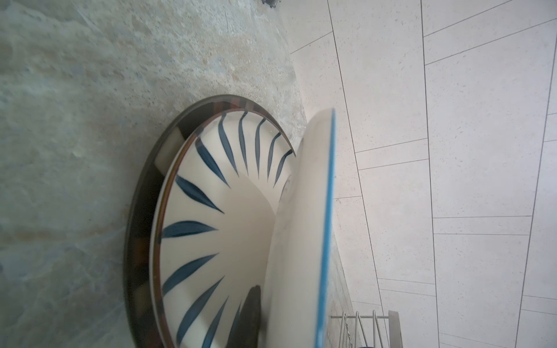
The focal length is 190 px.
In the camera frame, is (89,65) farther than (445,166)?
No

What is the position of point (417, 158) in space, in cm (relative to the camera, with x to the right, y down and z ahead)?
(28.2, -4.8, 36.7)

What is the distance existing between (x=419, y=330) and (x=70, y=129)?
0.780m

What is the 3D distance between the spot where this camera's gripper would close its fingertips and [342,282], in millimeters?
462

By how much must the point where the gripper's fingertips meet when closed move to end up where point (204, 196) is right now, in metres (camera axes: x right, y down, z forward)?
(-0.041, -0.045, 0.030)

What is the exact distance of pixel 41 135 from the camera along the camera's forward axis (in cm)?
8.5

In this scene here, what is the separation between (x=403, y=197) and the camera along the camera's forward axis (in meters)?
0.407

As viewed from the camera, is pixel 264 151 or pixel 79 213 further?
pixel 264 151

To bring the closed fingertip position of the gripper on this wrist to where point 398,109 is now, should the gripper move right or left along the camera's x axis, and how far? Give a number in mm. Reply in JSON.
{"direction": "right", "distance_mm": 234}

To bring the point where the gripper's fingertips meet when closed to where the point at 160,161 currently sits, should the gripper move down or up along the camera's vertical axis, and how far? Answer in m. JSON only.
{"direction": "up", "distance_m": 0.063}

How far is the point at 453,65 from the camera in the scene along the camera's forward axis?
296mm

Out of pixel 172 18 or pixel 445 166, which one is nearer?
pixel 172 18

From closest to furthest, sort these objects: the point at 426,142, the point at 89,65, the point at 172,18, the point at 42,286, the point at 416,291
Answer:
the point at 42,286 < the point at 89,65 < the point at 172,18 < the point at 426,142 < the point at 416,291

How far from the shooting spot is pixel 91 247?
3.72 inches

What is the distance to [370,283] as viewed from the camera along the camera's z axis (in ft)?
1.758

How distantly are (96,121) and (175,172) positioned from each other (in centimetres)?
4.8

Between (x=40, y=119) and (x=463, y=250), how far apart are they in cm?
61.2

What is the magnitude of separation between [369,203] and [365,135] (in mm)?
148

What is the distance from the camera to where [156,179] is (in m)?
0.098

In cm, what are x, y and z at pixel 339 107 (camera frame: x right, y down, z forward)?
(14.2, -14.6, 38.6)

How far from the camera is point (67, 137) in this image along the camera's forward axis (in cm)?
9.2

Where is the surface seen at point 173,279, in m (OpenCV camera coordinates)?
(-0.049, 0.045, 0.101)

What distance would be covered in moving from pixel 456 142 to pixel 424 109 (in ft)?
0.254

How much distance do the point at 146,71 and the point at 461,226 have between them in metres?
0.546

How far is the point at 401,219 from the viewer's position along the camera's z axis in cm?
42.8

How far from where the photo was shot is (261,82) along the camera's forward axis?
0.814 feet

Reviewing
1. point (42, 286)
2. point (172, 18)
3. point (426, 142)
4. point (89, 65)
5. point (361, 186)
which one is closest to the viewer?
point (42, 286)
